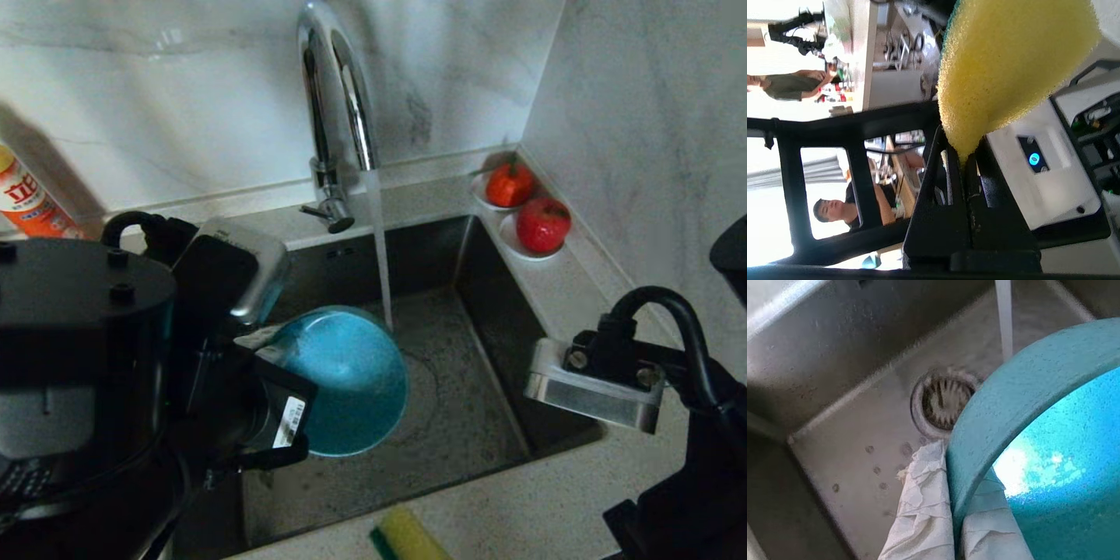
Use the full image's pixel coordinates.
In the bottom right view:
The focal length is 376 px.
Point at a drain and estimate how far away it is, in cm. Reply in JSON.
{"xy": [943, 400], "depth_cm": 53.6}
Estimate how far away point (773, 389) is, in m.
0.473
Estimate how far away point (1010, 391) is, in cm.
9.9
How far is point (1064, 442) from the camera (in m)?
0.155
